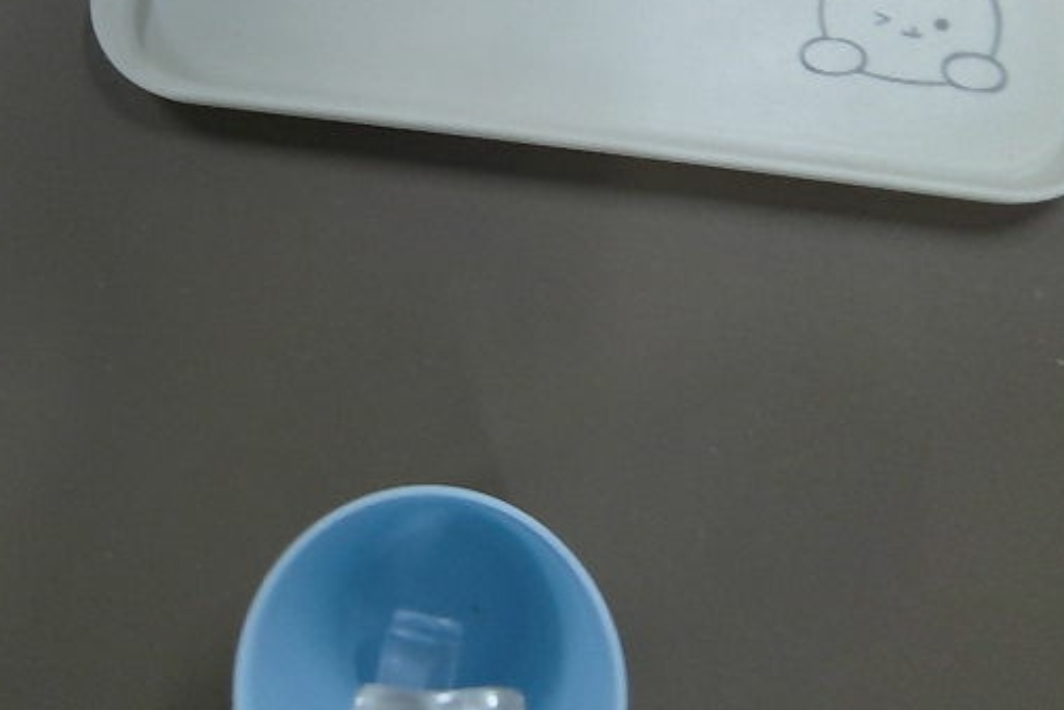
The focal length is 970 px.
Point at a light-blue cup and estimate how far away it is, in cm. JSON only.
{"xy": [567, 658], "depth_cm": 22.2}
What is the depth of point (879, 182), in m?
0.277
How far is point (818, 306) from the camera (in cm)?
28.0
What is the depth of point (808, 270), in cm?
28.2
